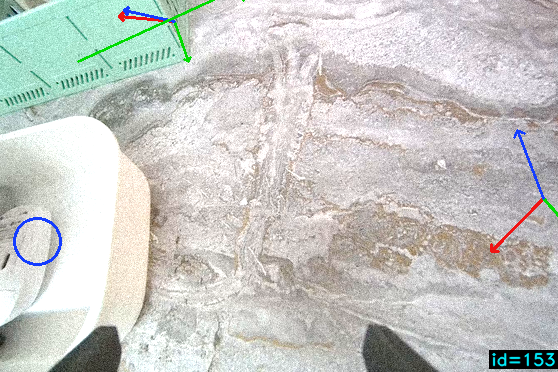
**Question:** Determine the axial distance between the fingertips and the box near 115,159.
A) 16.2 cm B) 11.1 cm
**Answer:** B) 11.1 cm

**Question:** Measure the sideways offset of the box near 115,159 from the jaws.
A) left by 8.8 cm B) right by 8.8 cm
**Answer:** A) left by 8.8 cm

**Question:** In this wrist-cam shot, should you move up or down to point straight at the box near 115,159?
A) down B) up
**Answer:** B) up

